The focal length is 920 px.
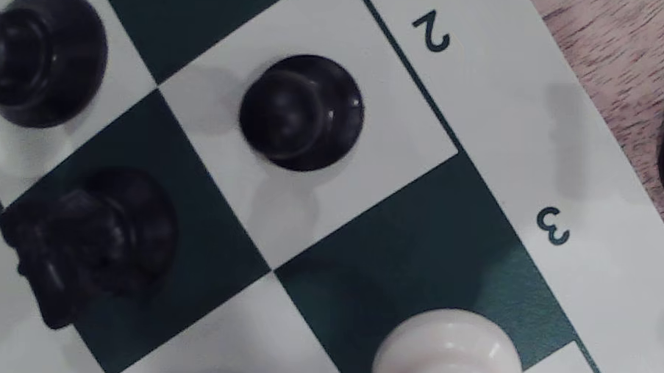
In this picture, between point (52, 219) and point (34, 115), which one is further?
point (34, 115)

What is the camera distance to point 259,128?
5.02 inches

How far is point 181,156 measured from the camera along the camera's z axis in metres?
0.156

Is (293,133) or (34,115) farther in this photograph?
(34,115)

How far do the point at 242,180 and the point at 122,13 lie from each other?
0.125ft

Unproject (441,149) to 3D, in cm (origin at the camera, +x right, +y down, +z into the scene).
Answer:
(1.8, -0.6, 15.1)

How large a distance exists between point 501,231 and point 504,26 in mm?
35

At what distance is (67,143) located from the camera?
0.519ft

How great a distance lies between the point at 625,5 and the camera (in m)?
0.146

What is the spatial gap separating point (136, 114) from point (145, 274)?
2.8cm

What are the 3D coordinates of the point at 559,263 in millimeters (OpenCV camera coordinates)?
(38, 13, 150)

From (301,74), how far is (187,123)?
2.6 centimetres

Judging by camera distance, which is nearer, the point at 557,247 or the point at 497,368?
the point at 497,368

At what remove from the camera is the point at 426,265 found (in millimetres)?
153

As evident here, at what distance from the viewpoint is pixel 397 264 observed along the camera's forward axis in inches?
6.05

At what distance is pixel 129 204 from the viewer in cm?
14.8

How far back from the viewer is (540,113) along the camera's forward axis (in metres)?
0.149

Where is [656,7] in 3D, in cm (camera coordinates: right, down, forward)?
(5.5, -3.2, 14.6)

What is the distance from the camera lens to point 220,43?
0.503ft

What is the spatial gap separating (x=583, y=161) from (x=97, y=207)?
80mm
